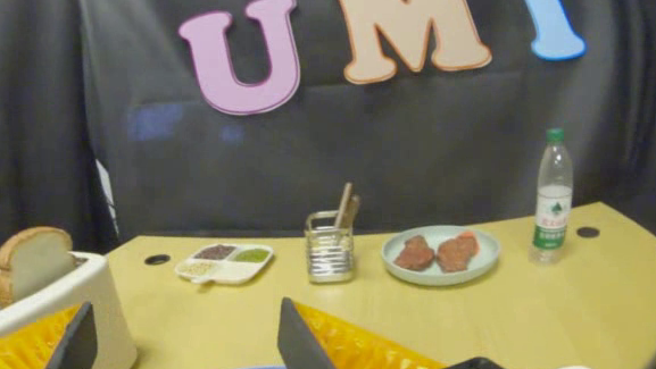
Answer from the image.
distance from camera to pixel (167, 158), in cm?
Answer: 91.8cm
Pixel (79, 123) — depth, in cm?
Answer: 86.6cm
farther from camera: pixel (320, 126) than pixel (157, 309)? Return a boolean.
Answer: true
From this vantage point, how far off is pixel (321, 164), in cm?
Answer: 88.8cm
how far away is pixel (260, 59) from the camera in this shot
Use cm.
Answer: 85.4cm
Camera distance of pixel (230, 181), in cm?
Answer: 91.9cm
